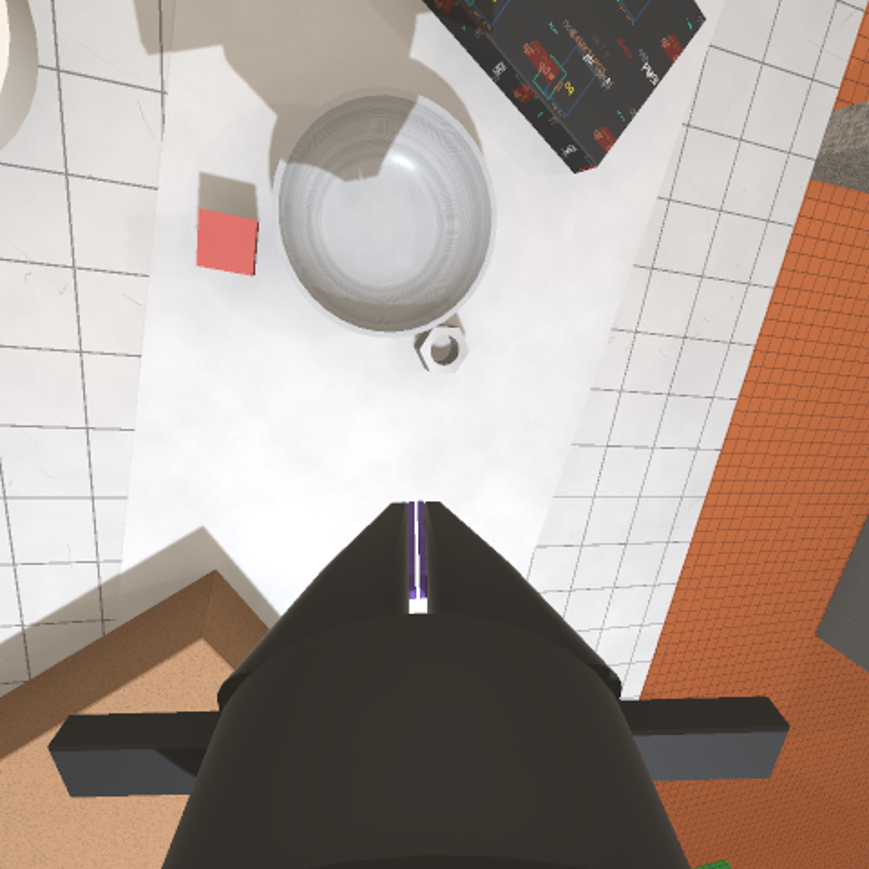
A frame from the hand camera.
The lateral correction needed for the block at column 227, row 243 is to the left.
The forward offset of the block at column 227, row 243 from the gripper's fingertips along the tool axis is 4.6 in.
To point right at the box at column 8, row 770, I need to shift 7.7 in left and 6.5 in down.
